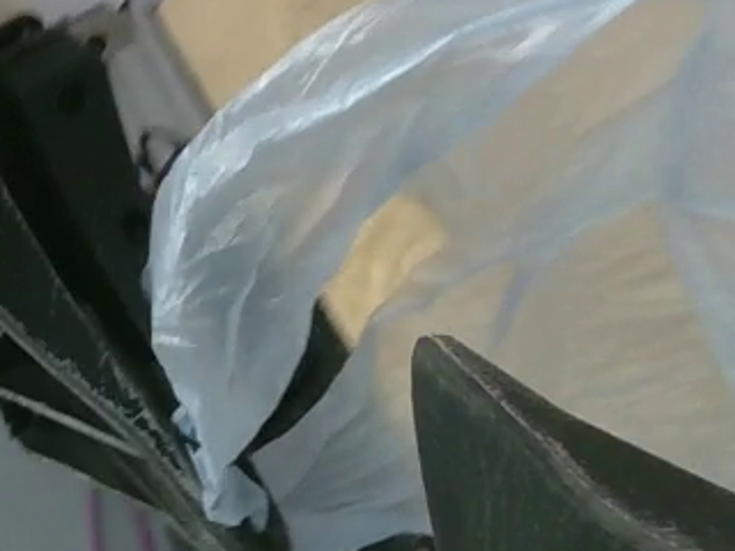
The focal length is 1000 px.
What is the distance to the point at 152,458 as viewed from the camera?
0.216m

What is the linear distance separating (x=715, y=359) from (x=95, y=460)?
189 millimetres

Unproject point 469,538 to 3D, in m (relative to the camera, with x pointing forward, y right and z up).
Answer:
(0.120, 0.011, -0.031)

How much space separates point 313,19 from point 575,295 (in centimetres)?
24.9

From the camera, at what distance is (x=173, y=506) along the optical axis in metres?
0.223

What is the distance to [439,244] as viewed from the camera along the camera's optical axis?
0.417 meters

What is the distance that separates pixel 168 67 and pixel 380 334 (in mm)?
298

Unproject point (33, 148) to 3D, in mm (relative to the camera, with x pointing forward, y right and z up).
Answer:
(206, -72, 27)

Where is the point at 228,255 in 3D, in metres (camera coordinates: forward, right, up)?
(0.180, -0.026, 0.004)

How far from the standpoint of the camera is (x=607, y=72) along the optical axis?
38.0 centimetres

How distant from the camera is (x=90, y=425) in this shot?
22.2cm

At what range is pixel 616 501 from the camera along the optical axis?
0.290 ft

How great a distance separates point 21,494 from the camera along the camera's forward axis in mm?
589

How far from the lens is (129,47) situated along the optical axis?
0.688 m

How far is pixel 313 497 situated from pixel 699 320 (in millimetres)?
154

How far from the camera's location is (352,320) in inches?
17.36

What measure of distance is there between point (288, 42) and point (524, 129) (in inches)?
7.64

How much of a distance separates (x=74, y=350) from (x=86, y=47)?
2.60 inches
